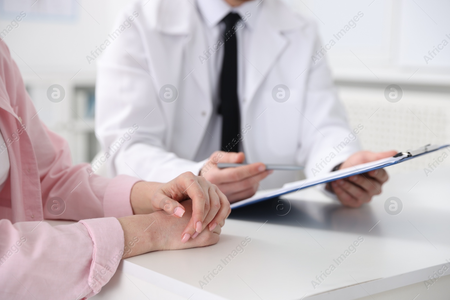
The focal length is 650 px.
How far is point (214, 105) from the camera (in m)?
1.47
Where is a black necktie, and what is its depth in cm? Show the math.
Pixel: (230, 88)
Endpoints: (230, 12), (230, 151)
Apparent span = 151 - 12 = 139 px
Actual span: about 31.0 cm
Distance from the camera = focal length * actual span / apparent span = 650 * 31.0 / 139 = 145.0 cm
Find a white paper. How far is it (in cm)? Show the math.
Pixel: (321, 179)
Endpoints: (231, 206), (406, 156)
Apparent span = sqrt((406 - 231)^2 + (206 - 156)^2) = 182 px
Actual span: about 25.8 cm
Distance from the camera = focal length * actual span / apparent span = 650 * 25.8 / 182 = 92.1 cm
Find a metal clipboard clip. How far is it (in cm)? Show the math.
Pixel: (418, 150)
Endpoints: (393, 156), (438, 146)
Apparent span = sqrt((438 - 393)^2 + (156 - 146)^2) = 46 px
Actual span: about 6.6 cm
Distance from the camera = focal length * actual span / apparent span = 650 * 6.6 / 46 = 93.3 cm
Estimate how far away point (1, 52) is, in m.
0.91
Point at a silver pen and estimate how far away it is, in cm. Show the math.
Pixel: (267, 167)
Endpoints: (217, 165), (303, 167)
Apparent span = sqrt((303 - 217)^2 + (167 - 165)^2) = 86 px
Actual span: about 13.1 cm
Distance from the camera = focal length * actual span / apparent span = 650 * 13.1 / 86 = 99.0 cm
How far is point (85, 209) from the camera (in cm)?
96.0
